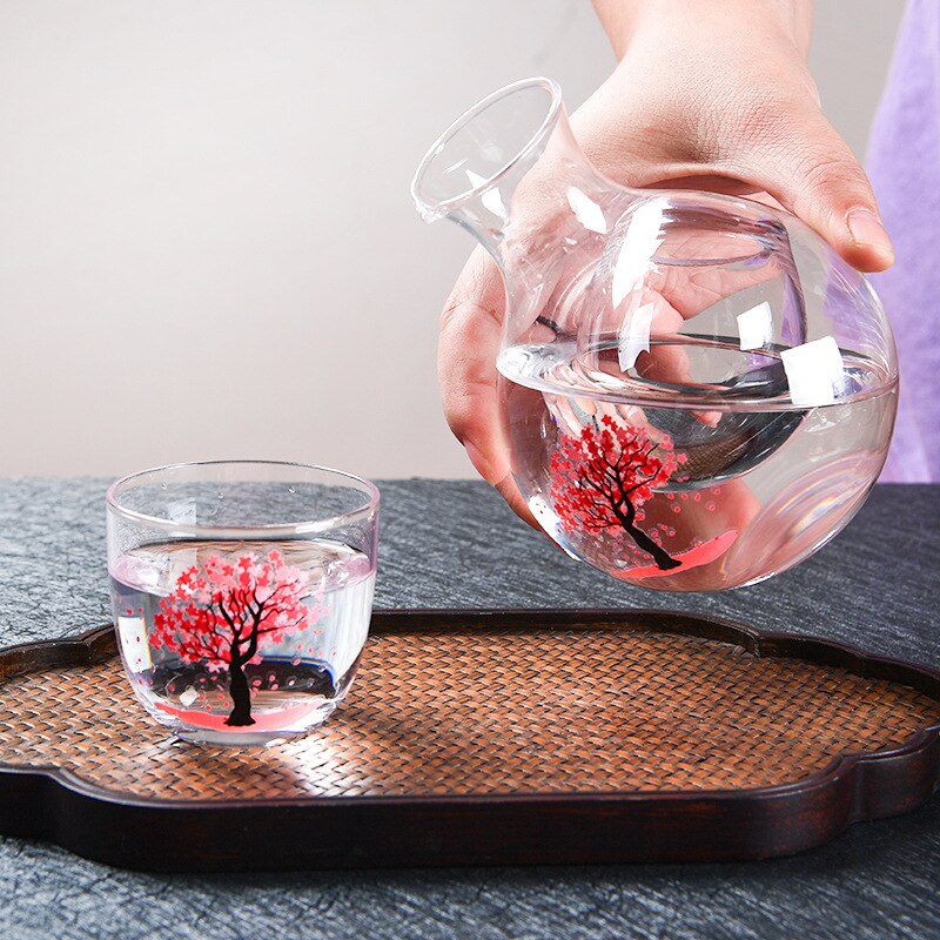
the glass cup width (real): 7 centimetres.
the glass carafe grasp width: 10 centimetres.
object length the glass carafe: 14 centimetres.
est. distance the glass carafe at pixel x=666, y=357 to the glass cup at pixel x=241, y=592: 12 centimetres.
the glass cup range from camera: 51 centimetres.
